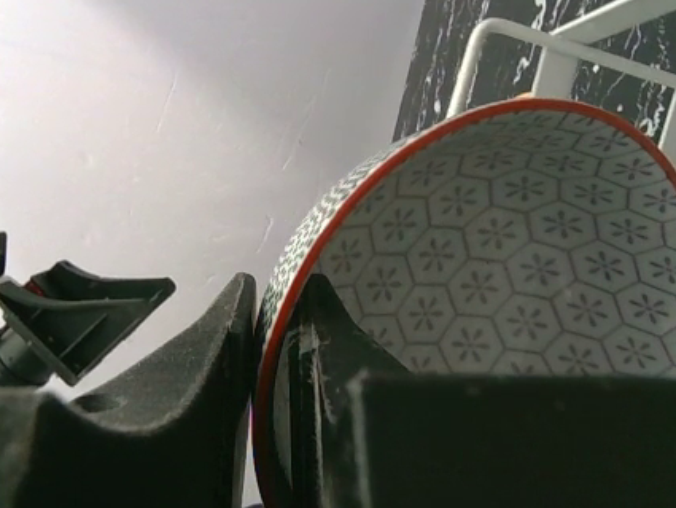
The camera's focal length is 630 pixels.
Operator: Judging from the image, how far is the grey bowl seen at (517, 255) from the spot at pixel (23, 406) in millimeters?
Robot: 166 mm
Operator: Judging from the image, how far is the spot at pixel (330, 301) from the spot at pixel (239, 214) in millimeters?
Robot: 802 mm
Operator: Judging from the image, how far is the spot at pixel (268, 0) from the spot at pixel (538, 322) in millimeters?
Robot: 785 mm
Operator: Judging from the image, how far is the spot at pixel (353, 354) from the spot at pixel (315, 346) in millimeters?
Robot: 7 mm
Operator: From the camera, how far is the spot at pixel (353, 354) in millimeters?
Robot: 93 mm
Operator: Is the grey bowl seen at (517, 255) less than 79 mm out from the lens? (yes/no)
Robot: no
Operator: The spot at pixel (239, 214): how much farther than the spot at pixel (315, 346) in millimeters?
Robot: 809 mm
Operator: Estimate depth: the spot at pixel (268, 0). (Unit: millimeters)
Robot: 859 mm
